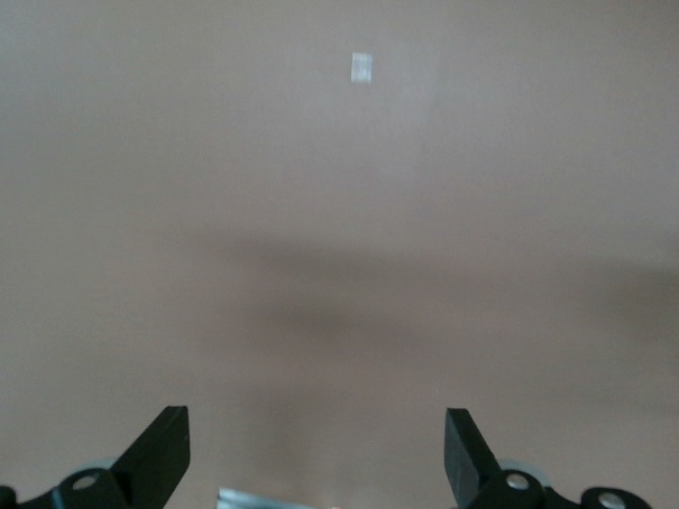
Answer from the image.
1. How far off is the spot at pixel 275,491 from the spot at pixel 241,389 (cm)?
about 17.5 centimetres
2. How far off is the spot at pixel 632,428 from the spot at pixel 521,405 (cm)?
about 15.9 centimetres
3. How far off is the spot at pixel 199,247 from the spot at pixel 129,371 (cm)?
about 22.0 centimetres
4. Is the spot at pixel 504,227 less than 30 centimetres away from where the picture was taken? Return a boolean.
false
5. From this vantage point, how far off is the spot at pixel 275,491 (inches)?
about 26.0 inches
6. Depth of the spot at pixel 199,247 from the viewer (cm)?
about 58.6 centimetres
